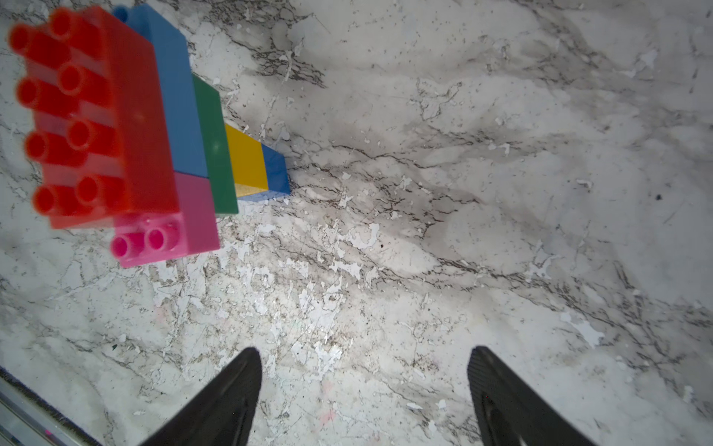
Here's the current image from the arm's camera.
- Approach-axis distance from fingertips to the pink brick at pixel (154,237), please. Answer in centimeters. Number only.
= 2.1
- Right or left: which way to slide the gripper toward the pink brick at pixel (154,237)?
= left
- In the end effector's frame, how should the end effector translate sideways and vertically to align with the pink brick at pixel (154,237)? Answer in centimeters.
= left by 8.0, up by 3.9
